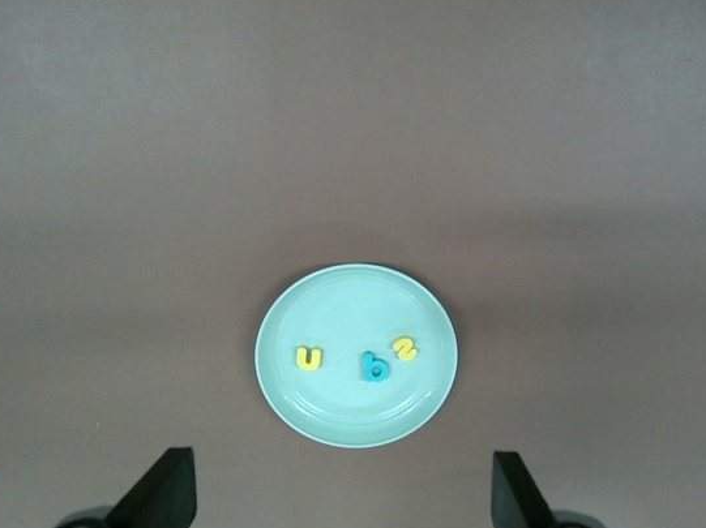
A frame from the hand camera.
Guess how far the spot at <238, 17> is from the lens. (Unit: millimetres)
That's 438 millimetres.
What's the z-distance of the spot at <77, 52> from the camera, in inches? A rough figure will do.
It's 18 inches away.
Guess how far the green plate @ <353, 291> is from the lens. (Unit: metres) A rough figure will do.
It's roughly 0.50 metres from the lens.
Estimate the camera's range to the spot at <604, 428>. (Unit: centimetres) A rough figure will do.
54 centimetres or so.
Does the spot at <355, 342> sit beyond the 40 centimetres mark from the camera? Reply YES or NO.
YES
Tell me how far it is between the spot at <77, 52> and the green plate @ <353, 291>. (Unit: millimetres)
It comes to 318 millimetres.
